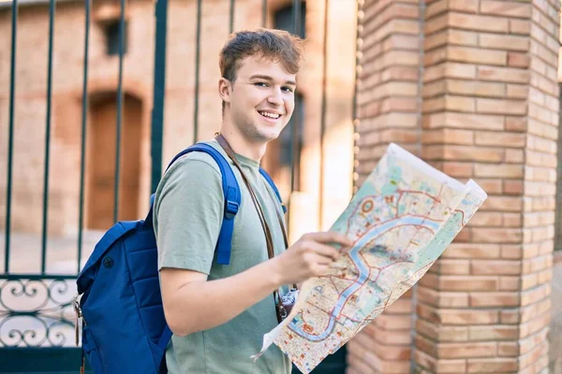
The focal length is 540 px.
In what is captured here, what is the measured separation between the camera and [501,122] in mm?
2984

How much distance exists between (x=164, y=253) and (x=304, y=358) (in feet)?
1.50

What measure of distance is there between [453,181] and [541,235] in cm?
253

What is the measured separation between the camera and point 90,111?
10.9 m

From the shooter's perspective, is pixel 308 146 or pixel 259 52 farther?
pixel 308 146

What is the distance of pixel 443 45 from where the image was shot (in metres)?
2.97

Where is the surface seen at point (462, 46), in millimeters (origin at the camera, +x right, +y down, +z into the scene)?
(991, -770, 2953)

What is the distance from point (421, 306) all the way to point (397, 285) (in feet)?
6.50

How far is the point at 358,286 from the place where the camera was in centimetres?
122

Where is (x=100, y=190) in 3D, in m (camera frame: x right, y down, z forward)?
(-3.69, 0.07, 11.07)

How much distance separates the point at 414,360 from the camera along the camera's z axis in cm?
315

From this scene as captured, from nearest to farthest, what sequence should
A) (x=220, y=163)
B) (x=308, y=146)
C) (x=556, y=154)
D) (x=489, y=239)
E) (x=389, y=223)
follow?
(x=389, y=223)
(x=220, y=163)
(x=489, y=239)
(x=556, y=154)
(x=308, y=146)

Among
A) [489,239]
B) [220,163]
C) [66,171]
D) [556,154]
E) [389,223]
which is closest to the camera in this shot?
[389,223]

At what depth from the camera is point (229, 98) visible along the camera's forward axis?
1.49 meters

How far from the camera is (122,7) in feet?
12.3

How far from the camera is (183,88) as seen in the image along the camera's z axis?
31.4ft

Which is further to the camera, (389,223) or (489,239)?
(489,239)

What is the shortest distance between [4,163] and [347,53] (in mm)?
7793

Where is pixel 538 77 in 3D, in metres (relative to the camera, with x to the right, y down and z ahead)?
(1.47, -0.63, 3.10)

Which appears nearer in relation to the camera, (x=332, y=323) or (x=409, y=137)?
(x=332, y=323)

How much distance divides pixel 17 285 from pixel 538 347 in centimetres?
624

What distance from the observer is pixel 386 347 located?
10.3 ft

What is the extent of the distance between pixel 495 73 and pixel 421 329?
150 cm
